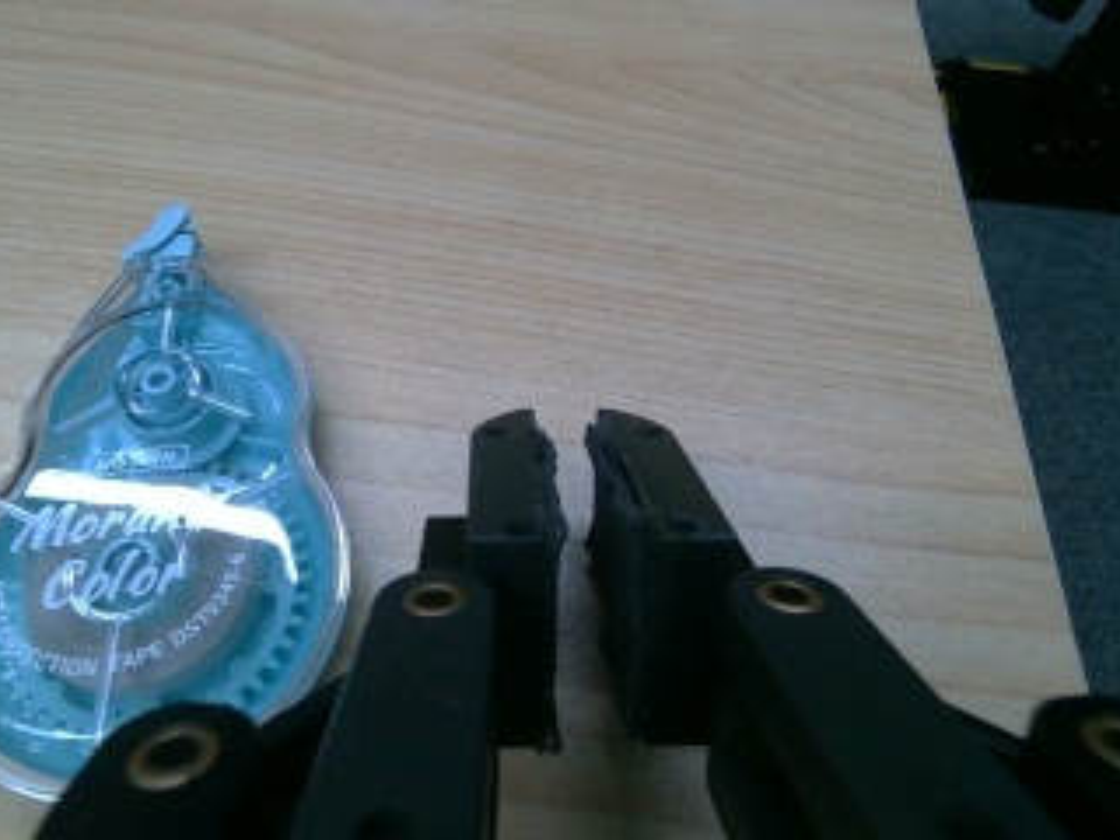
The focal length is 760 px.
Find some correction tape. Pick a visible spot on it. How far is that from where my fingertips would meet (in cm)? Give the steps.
Where the fingertips would meet: pixel (559, 463), depth ≈ 11.2 cm
Correction tape: pixel (141, 586), depth ≈ 9.4 cm
Forward = object depth − fingertip depth = 9.4 − 11.2 = -1.8 cm
Right of the fingertips ≈ -5.3 cm
Down from the fingertips ≈ 1.4 cm
Straight-line distance = √(forward² + right² + down²) = √((-1.8)² + (-5.3)² + 1.4²) = 5.8 cm
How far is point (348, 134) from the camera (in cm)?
16.7
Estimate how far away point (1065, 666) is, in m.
0.11
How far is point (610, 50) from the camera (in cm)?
18.4
